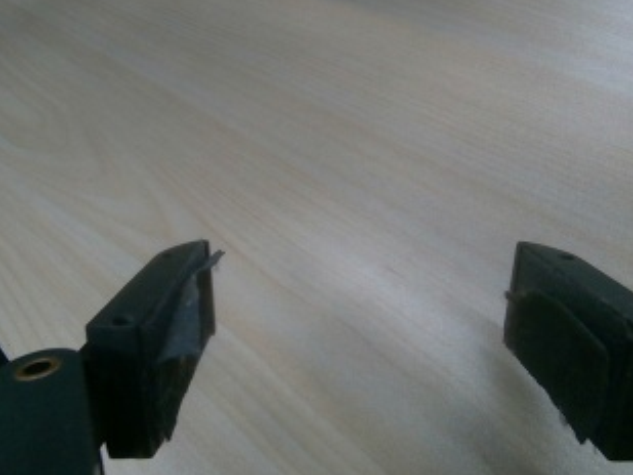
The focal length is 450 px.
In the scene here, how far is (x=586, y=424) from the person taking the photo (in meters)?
0.068

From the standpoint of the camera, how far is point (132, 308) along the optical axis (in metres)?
0.070

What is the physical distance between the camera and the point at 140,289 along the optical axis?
7.6 centimetres

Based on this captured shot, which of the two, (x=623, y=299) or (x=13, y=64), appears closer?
(x=623, y=299)

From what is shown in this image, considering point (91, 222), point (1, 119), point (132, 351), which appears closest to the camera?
point (132, 351)

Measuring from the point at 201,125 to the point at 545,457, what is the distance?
0.535 feet

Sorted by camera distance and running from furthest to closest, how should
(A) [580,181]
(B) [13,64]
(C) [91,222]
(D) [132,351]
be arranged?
1. (B) [13,64]
2. (C) [91,222]
3. (A) [580,181]
4. (D) [132,351]

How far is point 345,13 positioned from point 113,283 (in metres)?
0.151

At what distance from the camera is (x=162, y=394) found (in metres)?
0.072

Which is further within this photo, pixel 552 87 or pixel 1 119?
pixel 1 119

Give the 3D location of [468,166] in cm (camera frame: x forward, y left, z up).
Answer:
(14.9, -5.1, 2.4)

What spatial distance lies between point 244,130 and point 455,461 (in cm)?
13.6

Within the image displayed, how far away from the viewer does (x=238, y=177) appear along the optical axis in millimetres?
168

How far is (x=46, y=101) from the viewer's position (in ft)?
0.706

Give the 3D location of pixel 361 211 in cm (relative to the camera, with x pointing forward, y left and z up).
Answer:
(14.9, -1.5, 0.9)

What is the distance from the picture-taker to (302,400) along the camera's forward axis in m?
0.124

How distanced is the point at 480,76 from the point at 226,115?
10.1 cm

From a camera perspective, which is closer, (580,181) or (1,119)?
(580,181)

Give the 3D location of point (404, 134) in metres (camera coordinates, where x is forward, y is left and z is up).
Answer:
(0.161, -0.032, 0.037)

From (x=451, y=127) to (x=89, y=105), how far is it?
163 millimetres

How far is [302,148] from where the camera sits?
167 mm

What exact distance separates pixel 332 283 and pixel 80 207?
0.357 ft

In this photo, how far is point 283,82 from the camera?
0.187 meters
